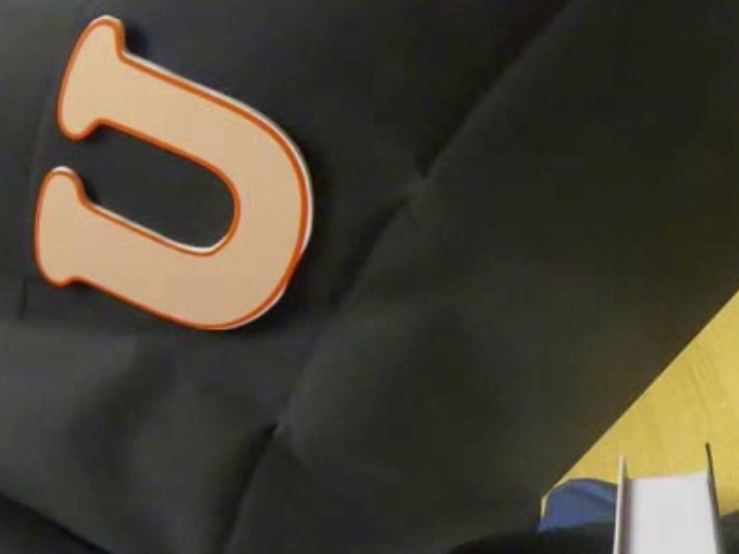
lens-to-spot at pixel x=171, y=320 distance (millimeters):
617
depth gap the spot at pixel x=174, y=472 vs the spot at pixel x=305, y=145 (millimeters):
169
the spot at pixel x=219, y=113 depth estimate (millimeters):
480
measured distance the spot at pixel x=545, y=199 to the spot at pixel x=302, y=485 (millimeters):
453
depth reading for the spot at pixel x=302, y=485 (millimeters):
672
